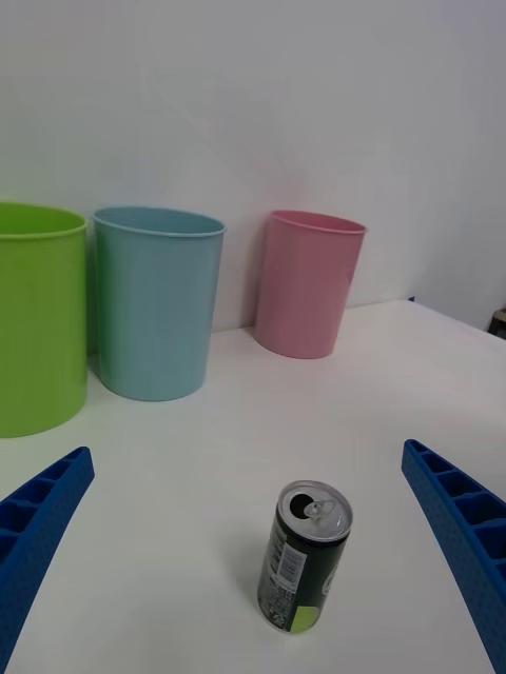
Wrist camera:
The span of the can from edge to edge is 5.0 cm.
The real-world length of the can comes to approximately 11.4 cm.
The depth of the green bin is 40.8 cm.
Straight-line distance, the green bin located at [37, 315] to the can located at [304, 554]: 32.7 cm.
